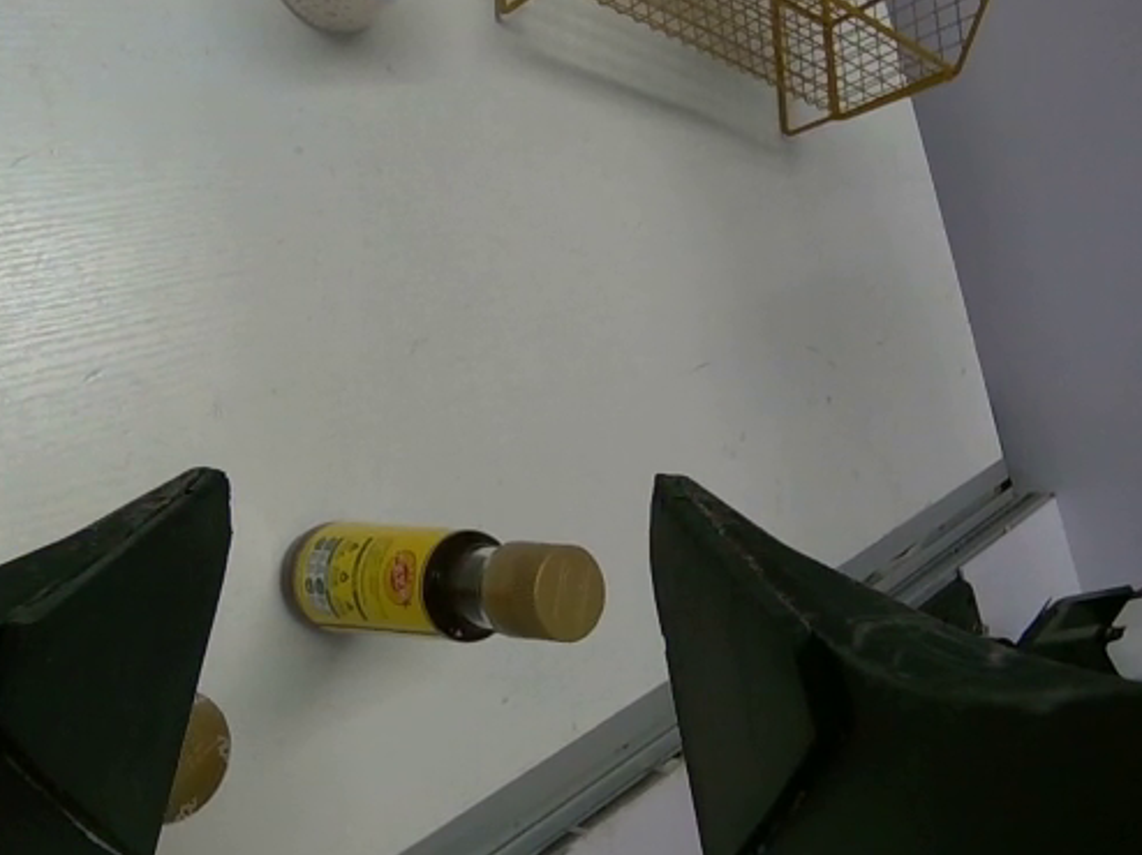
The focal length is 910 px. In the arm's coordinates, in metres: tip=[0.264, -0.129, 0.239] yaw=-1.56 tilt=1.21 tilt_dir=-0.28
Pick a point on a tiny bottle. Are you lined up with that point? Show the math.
Tiny bottle: at (440, 588)
Spot straight below the gripper: (81, 547)
Offset right in the image ≈ 0.085 m
Offset up in the image ≈ -0.014 m
Image right, in the arm's axes = (cos(yaw), sin(yaw)) = (cos(-1.56), sin(-1.56)) = (0.011, -1.000)
Image up, in the arm's axes = (-sin(yaw), cos(yaw)) = (1.000, 0.011)
Move = offset right × image right + offset up × image up = 0.085 × (0.011, -1.000) + (-0.014) × (1.000, 0.011) = (-0.013, -0.085) m
Goal = tip + move = (0.264, -0.129) + (-0.013, -0.085) = (0.251, -0.214) m
Distance to move = √((-0.013)² + (-0.085)²) = 0.086 m
Lined up (within 0.02 m)? 0.086 ≥ 0.02, so no
